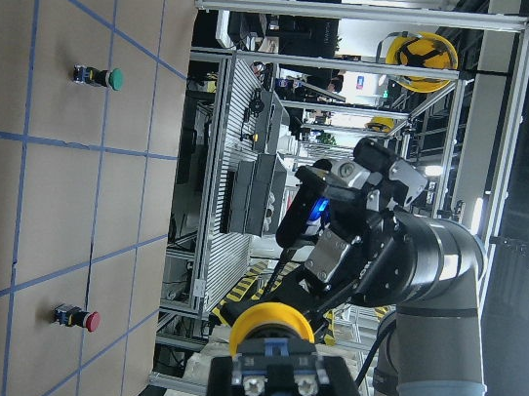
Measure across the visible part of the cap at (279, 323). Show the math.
True span: about 3.4 cm
Edge pixels: (230, 333), (306, 319)
Span in the image = sqrt((306 - 230)^2 + (333 - 319)^2) = 77 px
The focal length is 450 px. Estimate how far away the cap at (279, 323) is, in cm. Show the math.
Distance from the camera = focal length * true span / span in the image = 450 * 3.4 / 77 = 19.9 cm
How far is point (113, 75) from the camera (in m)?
0.82
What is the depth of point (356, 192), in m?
0.26
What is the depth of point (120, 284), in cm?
112.2
